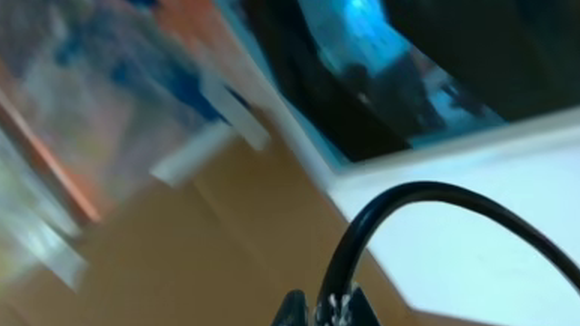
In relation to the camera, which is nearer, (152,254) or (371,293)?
(152,254)

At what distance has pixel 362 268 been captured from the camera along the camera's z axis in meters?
1.14

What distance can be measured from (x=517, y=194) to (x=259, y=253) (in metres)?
0.56

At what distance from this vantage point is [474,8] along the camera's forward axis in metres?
0.71

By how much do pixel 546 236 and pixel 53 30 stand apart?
946 mm

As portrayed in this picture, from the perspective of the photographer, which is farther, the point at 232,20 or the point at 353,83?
the point at 232,20

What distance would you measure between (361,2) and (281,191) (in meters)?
0.44

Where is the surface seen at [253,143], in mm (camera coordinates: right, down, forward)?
(-79, -44, 1085)

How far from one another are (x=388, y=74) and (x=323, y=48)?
16.6cm

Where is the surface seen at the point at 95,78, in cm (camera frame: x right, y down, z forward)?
(-38.5, -16.8, 98.3)

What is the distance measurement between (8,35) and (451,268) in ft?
3.12

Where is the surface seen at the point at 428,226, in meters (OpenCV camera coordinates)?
(0.260, 0.117, 0.899)

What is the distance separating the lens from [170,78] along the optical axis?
104.0 cm

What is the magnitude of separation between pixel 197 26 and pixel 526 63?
27.39 inches

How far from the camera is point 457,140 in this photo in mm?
778

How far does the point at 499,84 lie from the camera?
0.73 m

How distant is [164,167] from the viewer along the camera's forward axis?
100.3 centimetres

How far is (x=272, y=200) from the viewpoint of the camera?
1080 mm

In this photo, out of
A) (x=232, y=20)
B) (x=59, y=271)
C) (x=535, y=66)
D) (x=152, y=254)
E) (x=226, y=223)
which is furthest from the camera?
(x=232, y=20)

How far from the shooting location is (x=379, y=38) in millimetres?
870

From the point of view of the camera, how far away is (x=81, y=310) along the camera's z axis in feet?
2.98

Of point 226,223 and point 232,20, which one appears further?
point 232,20

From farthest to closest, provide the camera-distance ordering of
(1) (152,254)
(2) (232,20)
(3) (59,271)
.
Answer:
1. (2) (232,20)
2. (1) (152,254)
3. (3) (59,271)
